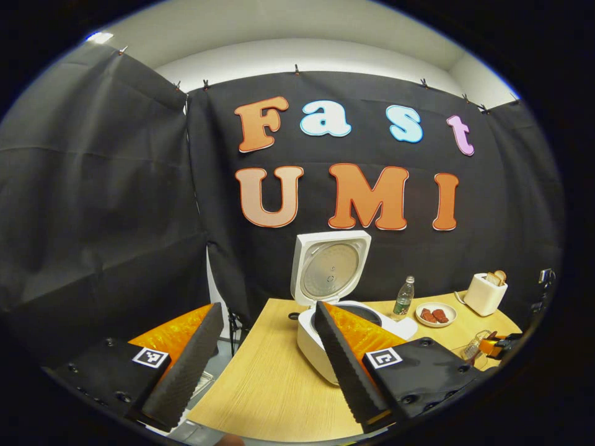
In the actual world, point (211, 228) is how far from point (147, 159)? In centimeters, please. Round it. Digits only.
54
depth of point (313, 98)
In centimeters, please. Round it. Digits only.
80
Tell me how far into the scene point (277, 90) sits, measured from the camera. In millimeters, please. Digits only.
818
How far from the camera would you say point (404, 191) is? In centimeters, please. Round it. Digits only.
79
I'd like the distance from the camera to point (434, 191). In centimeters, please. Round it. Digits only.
76
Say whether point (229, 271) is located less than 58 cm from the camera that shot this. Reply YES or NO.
NO
